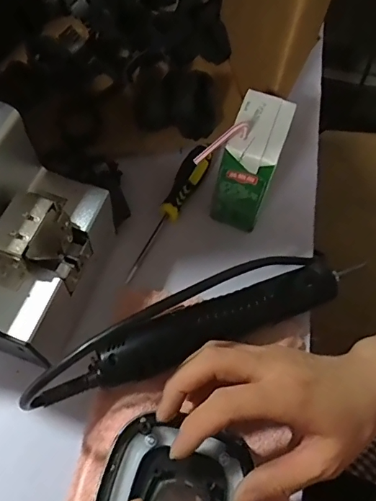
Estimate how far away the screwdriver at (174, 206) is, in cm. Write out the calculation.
Opposite edges: (206, 146), (127, 283)
Physical size across the line of sight ≈ 14.4 cm
Apparent size = √((206 − 127)² + (283 − 146)²) = 158 px
Focal length ≈ 440 px
Depth = focal length × physical size / apparent size = 440 × 14.4 / 158 = 40.1 cm
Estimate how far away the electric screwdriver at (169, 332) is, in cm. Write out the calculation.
Opposite edges: (21, 409), (364, 262)
Physical size across the line of sight ≈ 28.3 cm
Apparent size = √((364 − 21)² + (409 − 262)²) = 373 px
Depth = focal length × physical size / apparent size = 440 × 28.3 / 373 = 33.4 cm
